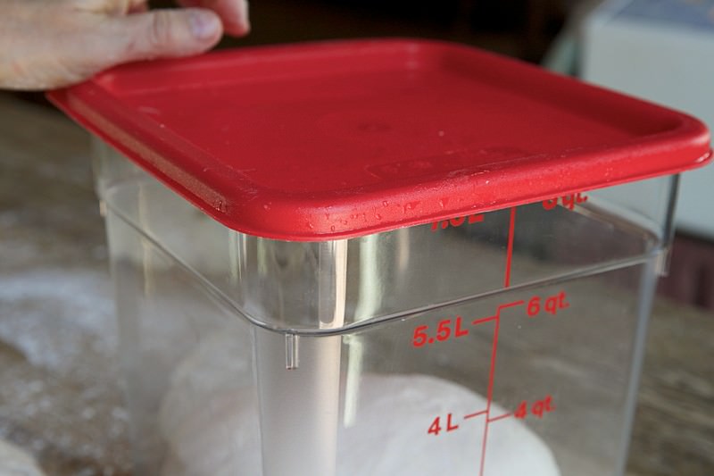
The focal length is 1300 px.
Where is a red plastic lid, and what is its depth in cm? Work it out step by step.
Pixel: (375, 134)
Opposite edges: (53, 98), (705, 143)
Span in the image = √((705 − 53)² + (143 − 98)²) = 654 px
Physical span ≈ 29.5 cm
Distance = focal length × physical span / span in the image = 1300 × 29.5 / 654 = 58.6 cm
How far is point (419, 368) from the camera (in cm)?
56.6
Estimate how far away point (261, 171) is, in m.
0.53
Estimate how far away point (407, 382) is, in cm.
56.4
